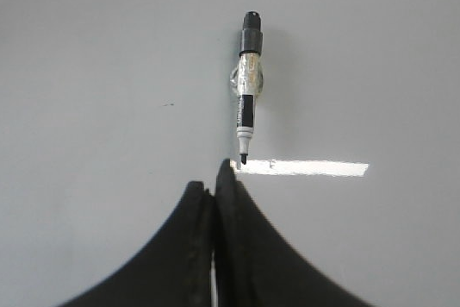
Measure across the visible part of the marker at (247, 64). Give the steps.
True span ≈ 12.7 cm
Endpoints: (247, 13), (247, 154)
Apparent span = 154 - 13 = 141 px
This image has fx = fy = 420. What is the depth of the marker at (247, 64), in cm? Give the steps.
Depth = focal length × true span / apparent span = 420 × 12.7 / 141 = 37.8 cm
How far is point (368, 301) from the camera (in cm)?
35.3
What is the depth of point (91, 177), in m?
0.36
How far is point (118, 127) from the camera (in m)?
0.37
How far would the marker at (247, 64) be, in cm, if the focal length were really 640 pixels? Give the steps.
Depth = focal length × true span / apparent span = 640 × 12.7 / 141 = 57.6 cm
